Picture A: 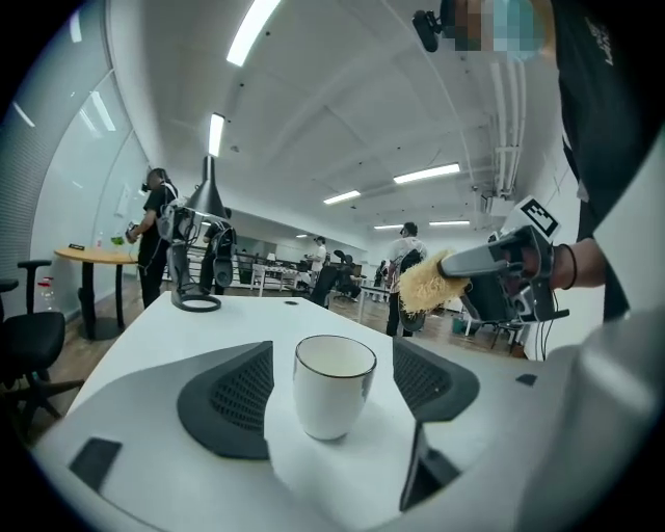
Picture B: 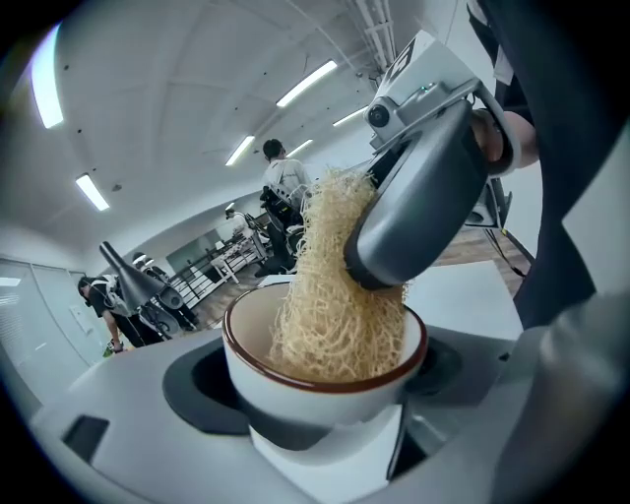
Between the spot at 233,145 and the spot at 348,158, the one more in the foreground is the spot at 233,145.
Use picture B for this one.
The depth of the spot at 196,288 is 3.59m.
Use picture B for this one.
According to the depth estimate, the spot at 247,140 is 2.72m from the camera.
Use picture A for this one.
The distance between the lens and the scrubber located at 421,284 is 0.16m.
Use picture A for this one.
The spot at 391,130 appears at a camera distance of 2.43m.
